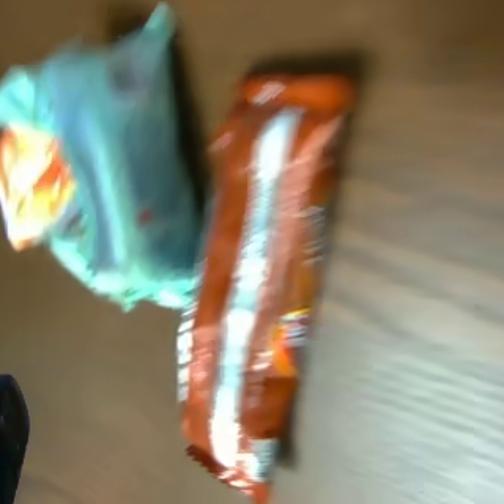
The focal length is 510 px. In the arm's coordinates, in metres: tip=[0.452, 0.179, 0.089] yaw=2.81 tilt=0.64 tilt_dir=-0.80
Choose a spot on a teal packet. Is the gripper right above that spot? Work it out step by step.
Teal packet: pixel (92, 96)
Going straight down, the gripper lands at: (426, 286)
Error right in the image ≈ -0.120 m
Error up in the image ≈ 0.065 m
Image right, in the arm's axes = (cos(yaw), sin(yaw)) = (cos(2.81), sin(2.81)) = (-0.946, 0.326)
Image up, in the arm's axes = (-sin(yaw), cos(yaw)) = (-0.326, -0.946)
Move = error right × image right + error up × image up = -0.120 × (-0.946, 0.326) + 0.065 × (-0.326, -0.946) = (0.092, -0.101) m
New position = tip + move = (0.452, 0.179) + (0.092, -0.101) = (0.544, 0.078) m
Distance to move = √(0.092² + (-0.101)²) = 0.137 m
Lined up (within 0.02 m)? 0.137 ≥ 0.02, so no
